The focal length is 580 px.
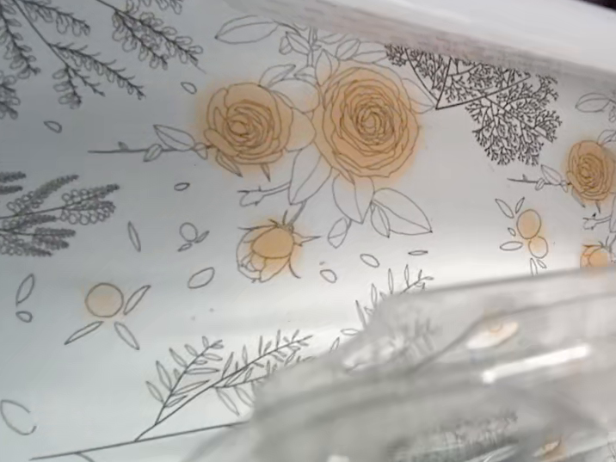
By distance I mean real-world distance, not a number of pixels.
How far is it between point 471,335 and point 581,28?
0.425ft

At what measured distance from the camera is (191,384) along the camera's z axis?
0.20 meters

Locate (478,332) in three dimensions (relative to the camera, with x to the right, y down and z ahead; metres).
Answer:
(0.067, 0.037, 0.219)

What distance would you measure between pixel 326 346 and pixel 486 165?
0.09m

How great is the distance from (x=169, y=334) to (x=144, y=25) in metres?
0.09

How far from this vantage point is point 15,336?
18.8 centimetres

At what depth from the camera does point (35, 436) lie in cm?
18.6

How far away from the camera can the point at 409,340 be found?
212 millimetres

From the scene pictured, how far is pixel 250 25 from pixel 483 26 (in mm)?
114

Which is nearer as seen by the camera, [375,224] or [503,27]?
[503,27]

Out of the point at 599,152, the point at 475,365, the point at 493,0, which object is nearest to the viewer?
the point at 493,0

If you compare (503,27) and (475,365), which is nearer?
(503,27)

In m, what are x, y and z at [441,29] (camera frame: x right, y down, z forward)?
(0.027, -0.038, 0.112)

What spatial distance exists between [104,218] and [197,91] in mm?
46

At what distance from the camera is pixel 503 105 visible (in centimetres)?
23.1

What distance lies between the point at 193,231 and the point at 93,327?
3.6 centimetres

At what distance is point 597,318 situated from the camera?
23.2 centimetres

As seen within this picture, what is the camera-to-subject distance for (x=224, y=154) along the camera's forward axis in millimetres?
204

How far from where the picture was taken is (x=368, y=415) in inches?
8.12

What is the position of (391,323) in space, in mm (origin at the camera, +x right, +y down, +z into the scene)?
(31, 31, 211)

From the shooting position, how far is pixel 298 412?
202 millimetres

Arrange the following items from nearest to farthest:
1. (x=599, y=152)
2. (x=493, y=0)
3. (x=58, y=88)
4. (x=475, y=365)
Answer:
(x=493, y=0), (x=58, y=88), (x=475, y=365), (x=599, y=152)

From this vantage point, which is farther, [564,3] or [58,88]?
[58,88]
